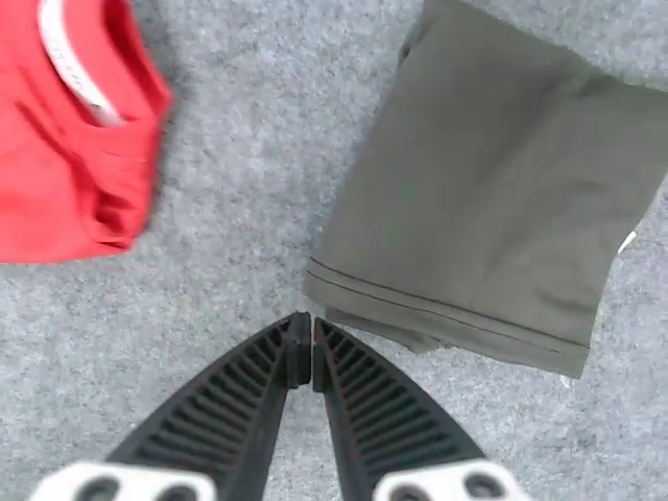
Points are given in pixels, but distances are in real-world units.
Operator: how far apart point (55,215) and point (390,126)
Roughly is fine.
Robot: 17 cm
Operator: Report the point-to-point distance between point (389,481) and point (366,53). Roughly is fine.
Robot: 22 cm
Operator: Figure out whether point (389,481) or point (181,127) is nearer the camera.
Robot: point (389,481)
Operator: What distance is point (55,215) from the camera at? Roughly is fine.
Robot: 22 cm
